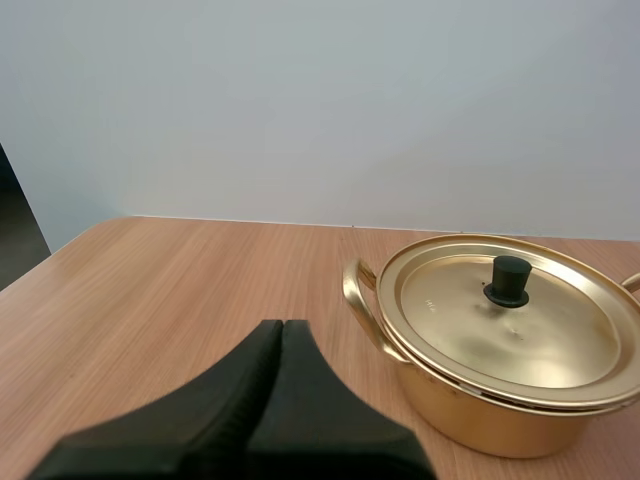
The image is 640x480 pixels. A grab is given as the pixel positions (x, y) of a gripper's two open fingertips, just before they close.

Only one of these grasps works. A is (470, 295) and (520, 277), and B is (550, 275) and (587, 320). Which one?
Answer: A

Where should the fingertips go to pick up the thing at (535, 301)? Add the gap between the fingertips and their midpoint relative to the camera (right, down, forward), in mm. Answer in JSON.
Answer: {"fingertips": [[466, 264], [559, 327]], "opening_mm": 74, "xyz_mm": [117, 35, 252]}

